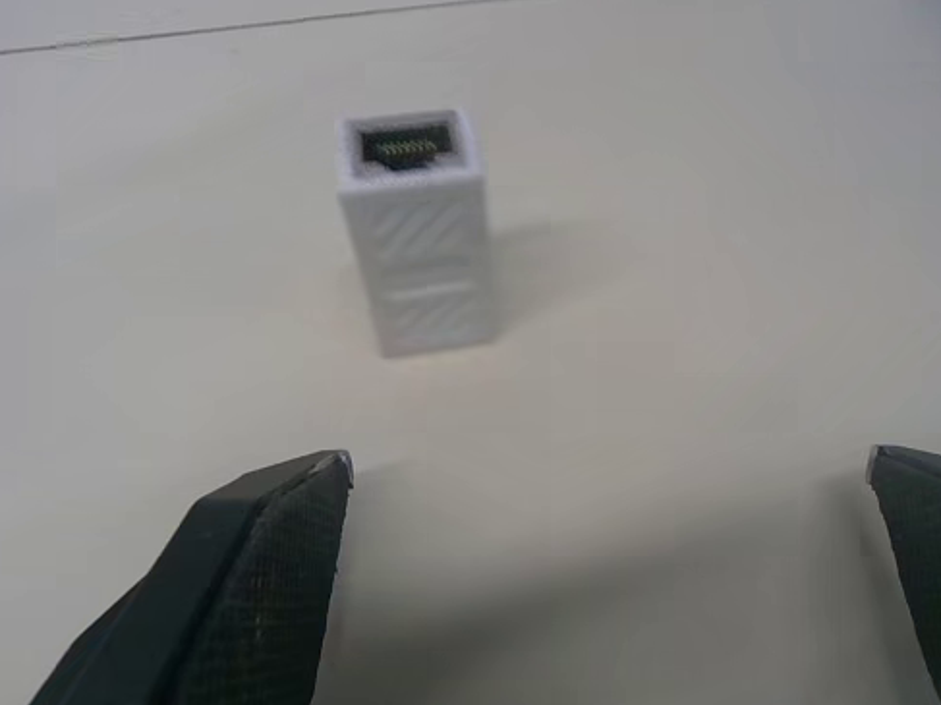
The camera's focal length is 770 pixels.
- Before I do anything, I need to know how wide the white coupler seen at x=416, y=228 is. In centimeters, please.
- 1.8 centimeters
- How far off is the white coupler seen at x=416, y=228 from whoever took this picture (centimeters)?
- 10.0 centimeters
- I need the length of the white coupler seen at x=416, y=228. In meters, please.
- 0.034 meters
